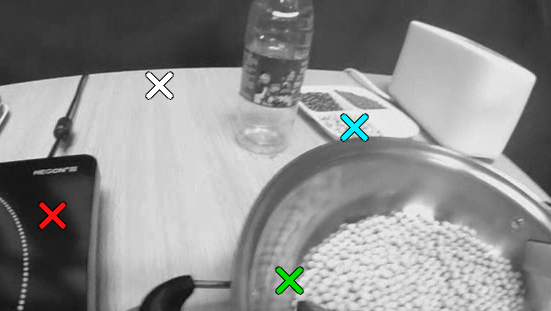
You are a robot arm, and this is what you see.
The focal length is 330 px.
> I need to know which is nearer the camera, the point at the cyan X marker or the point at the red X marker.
the point at the red X marker
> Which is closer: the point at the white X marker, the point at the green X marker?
the point at the green X marker
